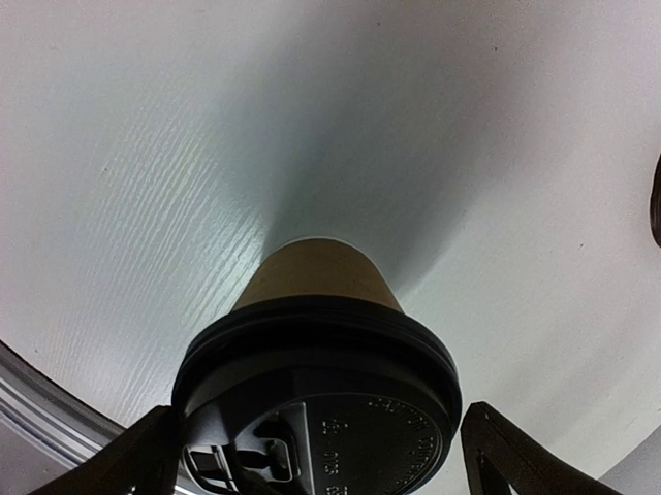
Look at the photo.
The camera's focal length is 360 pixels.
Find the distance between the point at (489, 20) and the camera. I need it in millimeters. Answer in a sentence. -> Along the camera's viewing axis, the point at (489, 20) is 127 mm out.
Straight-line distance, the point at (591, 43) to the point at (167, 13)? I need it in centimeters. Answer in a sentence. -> Going straight from the point at (591, 43) to the point at (167, 13) covers 20.9 cm.
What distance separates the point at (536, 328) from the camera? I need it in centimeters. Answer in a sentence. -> The camera sees the point at (536, 328) at a depth of 19.2 cm.
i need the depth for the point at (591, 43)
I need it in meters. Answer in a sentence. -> Looking through the camera, the point at (591, 43) is about 0.126 m away.
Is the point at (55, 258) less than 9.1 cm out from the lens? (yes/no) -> No.
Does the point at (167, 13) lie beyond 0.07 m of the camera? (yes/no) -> Yes.
